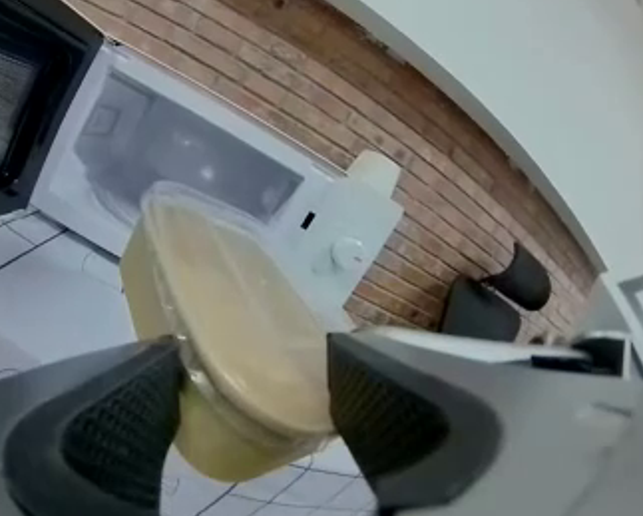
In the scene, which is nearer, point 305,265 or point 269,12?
point 305,265

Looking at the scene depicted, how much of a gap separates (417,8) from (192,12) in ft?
1.95

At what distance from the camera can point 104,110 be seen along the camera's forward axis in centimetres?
35.1

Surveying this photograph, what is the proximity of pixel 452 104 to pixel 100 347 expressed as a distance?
41.99 inches

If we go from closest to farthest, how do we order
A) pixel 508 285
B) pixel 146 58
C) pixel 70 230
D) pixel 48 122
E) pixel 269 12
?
pixel 48 122 < pixel 146 58 < pixel 70 230 < pixel 269 12 < pixel 508 285

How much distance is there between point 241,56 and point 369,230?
608mm

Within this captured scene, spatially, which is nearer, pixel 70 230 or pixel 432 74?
pixel 70 230

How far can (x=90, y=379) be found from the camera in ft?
0.18

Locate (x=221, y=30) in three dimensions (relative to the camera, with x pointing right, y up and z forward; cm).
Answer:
(-23.4, 58.3, 60.0)

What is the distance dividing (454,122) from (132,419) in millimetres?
1075

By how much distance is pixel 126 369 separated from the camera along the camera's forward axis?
64 mm

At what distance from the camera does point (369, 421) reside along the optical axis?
3.39 inches

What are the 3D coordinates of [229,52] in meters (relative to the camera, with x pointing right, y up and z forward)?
(-0.217, 0.526, 0.629)

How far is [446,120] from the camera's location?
89.3cm

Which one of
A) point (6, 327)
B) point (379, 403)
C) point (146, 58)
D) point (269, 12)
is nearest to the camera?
point (379, 403)

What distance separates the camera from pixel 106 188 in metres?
0.38

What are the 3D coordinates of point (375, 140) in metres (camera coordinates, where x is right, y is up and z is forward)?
(0.167, 0.333, 0.842)

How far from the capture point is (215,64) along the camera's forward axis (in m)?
0.63

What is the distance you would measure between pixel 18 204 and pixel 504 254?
1431 millimetres

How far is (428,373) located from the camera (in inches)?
2.94

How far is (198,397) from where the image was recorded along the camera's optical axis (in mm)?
92

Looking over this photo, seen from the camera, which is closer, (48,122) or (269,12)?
(48,122)

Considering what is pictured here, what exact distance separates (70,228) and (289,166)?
29.1 centimetres
